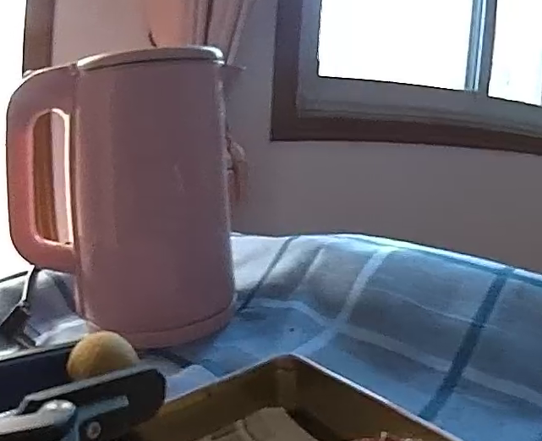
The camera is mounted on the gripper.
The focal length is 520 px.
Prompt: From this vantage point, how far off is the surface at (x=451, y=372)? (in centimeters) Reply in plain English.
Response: The surface at (x=451, y=372) appears at a camera distance of 32.8 cm.

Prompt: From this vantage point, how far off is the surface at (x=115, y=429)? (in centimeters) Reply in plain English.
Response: The surface at (x=115, y=429) appears at a camera distance of 13.7 cm.

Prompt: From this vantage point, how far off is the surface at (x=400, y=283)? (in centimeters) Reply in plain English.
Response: The surface at (x=400, y=283) appears at a camera distance of 40.4 cm.

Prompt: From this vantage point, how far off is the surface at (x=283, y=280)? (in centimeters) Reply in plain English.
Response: The surface at (x=283, y=280) appears at a camera distance of 46.6 cm.

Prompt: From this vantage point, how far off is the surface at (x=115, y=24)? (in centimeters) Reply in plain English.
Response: The surface at (x=115, y=24) appears at a camera distance of 102.2 cm.

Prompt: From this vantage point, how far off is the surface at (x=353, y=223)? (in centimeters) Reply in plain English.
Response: The surface at (x=353, y=223) appears at a camera distance of 130.3 cm.

